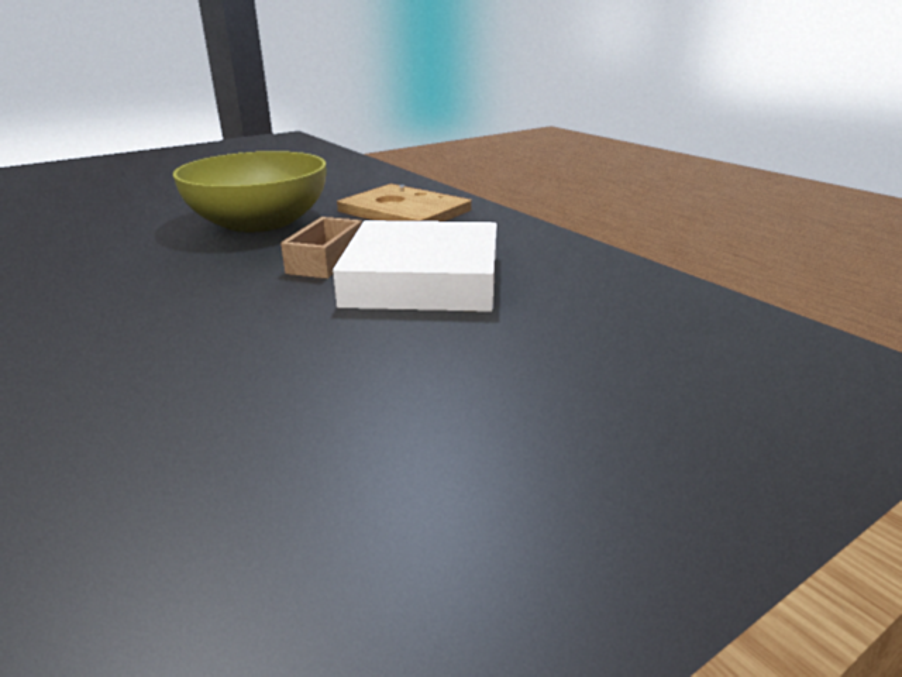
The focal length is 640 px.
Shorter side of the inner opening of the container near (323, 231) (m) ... 0.053 m
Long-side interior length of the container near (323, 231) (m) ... 0.106 m
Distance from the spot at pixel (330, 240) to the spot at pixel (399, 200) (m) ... 0.311 m
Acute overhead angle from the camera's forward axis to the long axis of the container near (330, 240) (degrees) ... 17 degrees
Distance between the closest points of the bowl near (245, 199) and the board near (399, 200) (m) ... 0.037 m
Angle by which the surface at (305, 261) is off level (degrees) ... 90 degrees
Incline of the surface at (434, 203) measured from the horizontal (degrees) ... 0 degrees
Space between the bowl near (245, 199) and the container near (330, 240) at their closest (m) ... 0.063 m
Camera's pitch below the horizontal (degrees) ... 28 degrees
